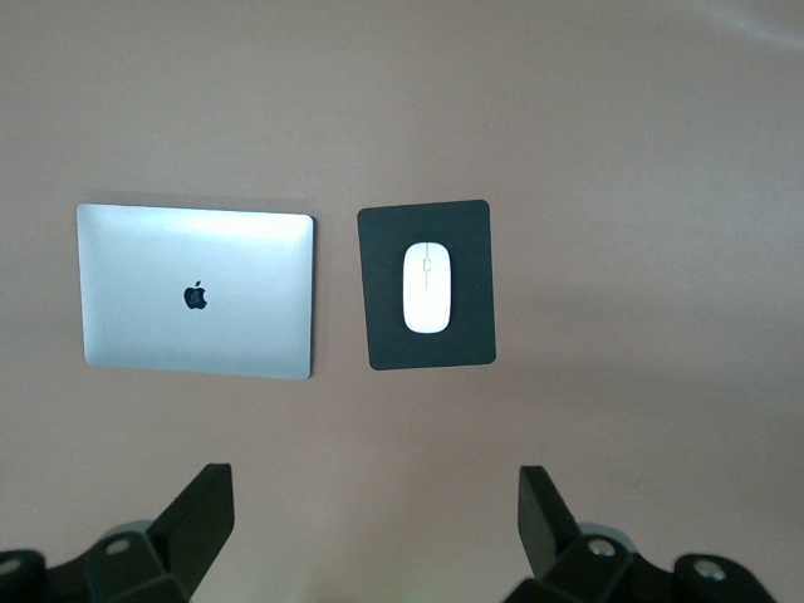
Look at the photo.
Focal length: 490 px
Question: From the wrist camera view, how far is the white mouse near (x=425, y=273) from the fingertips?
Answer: 447 mm.

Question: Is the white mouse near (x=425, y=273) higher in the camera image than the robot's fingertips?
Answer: Yes.

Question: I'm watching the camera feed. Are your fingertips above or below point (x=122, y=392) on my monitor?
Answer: Below.

